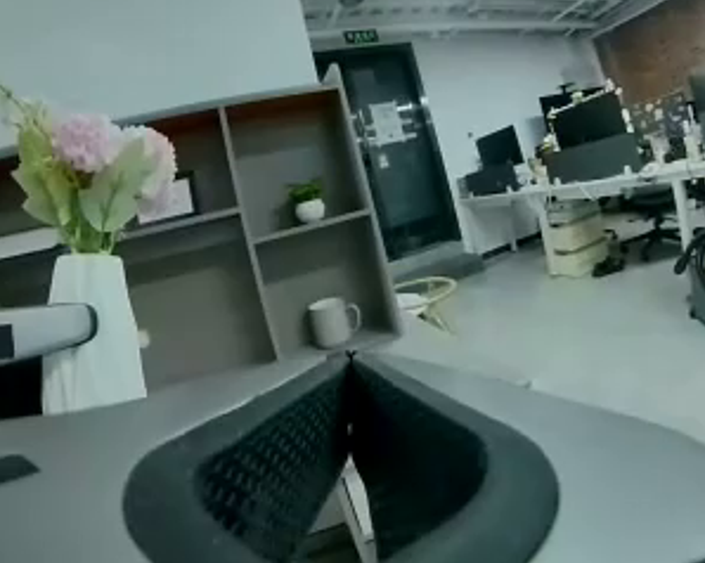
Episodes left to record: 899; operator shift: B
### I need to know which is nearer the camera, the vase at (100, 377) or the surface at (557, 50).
the vase at (100, 377)

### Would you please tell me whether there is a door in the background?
Yes, there is.

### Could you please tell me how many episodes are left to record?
899 episodes

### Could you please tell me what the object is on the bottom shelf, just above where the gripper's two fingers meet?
A mug

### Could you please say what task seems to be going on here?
Possibly reaching for the mug on the shelf

